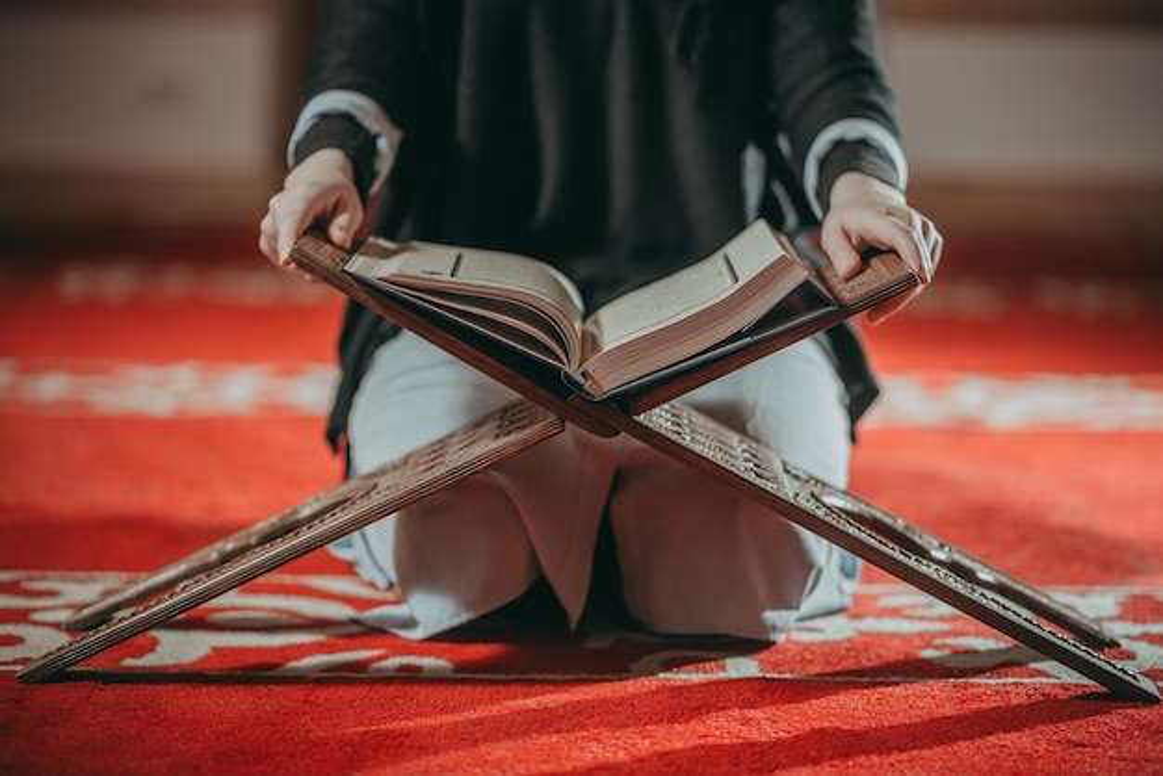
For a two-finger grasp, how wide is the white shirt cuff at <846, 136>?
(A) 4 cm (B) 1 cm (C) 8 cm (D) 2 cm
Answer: C
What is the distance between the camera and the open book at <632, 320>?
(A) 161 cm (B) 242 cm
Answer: A
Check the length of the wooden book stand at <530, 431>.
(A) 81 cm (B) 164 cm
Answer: A
